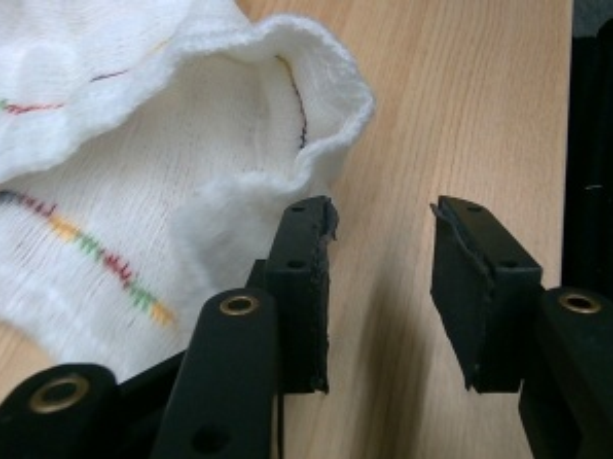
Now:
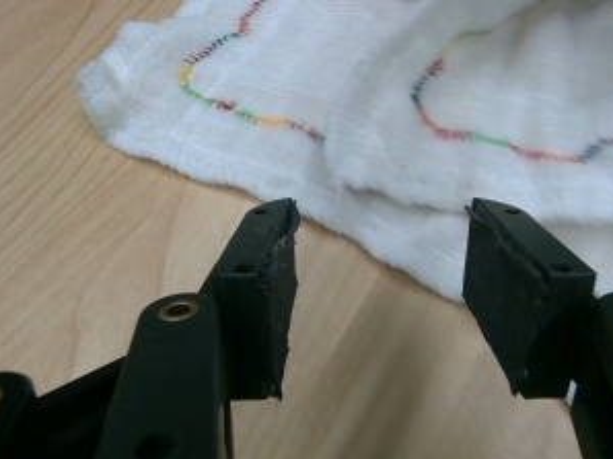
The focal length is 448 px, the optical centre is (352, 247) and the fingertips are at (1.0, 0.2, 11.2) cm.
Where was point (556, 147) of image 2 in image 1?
[43, 96]
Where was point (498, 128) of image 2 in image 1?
out of view
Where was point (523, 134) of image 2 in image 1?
[19, 91]
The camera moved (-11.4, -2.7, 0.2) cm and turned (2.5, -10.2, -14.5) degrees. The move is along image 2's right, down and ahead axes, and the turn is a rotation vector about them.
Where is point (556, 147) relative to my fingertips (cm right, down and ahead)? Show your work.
Same point in image 1: (43, 96)
Lens distortion: small
Corrected for the turn = (43, 96) rotated by (-2.5, 10.2, 14.5) degrees = (190, 74)
Parallax in x = 190 − 556 = -366 px
Pixels from centre = 190 − 352 = -162 px
Depth = (focal length × move right − pixels from centre × move ahead) ÷ parallax = (448 × (-11.4) − (-162) × 0.2) ÷ (-366) = (-5107.2 − (-32.4)) ÷ (-366) = -5074.8 ÷ (-366) = 13.9 cm
Right of the camera = (x − centre x) × depth ÷ focal length = (556 − 352) × 13.9 ÷ 448 = 6.3 cm
Down from the camera = (y − centre y) × depth ÷ focal length = (147 − 247) × 13.9 ÷ 448 = -3.1 cm
From the fingertips = (right, down, depth) − fingertips = (6.3, -3.1, 13.9) − (1.0, 0.2, 11.2) = (5.3, -3.3, 2.7) cm
If I closed now, would that point be between the fingertips? no
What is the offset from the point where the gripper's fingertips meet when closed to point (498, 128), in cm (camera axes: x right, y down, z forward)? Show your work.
Same point in image 1: out of view, so can't triangulate
Depth by eye ≈ 14.9 cm
Right of the camera = (x − centre x) × depth ÷ focal length = (498 − 352) × 14.9 ÷ 448 = 4.9 cm
Down from the camera = (y − centre y) × depth ÷ focal length = (128 − 247) × 14.9 ÷ 448 = -4.0 cm
From the fingertips = (right, down, depth) − fingertips = (4.9, -4.0, 14.9) − (1.0, 0.2, 11.2) = (3.9, -4.2, 3.7) cm
If I closed now, would that point be between the fingertips? no
